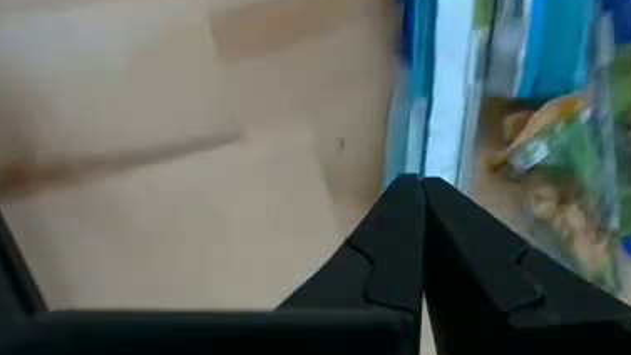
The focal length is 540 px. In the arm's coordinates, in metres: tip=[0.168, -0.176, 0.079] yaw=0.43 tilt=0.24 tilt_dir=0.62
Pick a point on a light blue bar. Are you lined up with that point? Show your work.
Light blue bar: pixel (427, 39)
Where the gripper would land: (353, 98)
Error right in the picture: about 0.020 m
Error up in the picture: about 0.022 m
Picture right, in the arm's axes = (cos(yaw), sin(yaw)) = (cos(0.43), sin(0.43)) = (0.909, 0.417)
Picture up, in the arm's axes = (-sin(yaw), cos(yaw)) = (-0.417, 0.909)
Move = error right * picture right + error up * picture up = 0.020 * (0.909, 0.417) + 0.022 * (-0.417, 0.909) = (0.009, 0.028) m
Goal = tip + move = (0.168, -0.176) + (0.009, 0.028) = (0.177, -0.148) m
Length of the move = sqrt(0.009^2 + 0.028^2) = 0.029 m
Lined up (within 0.02 m)? 0.029 >= 0.02, so no
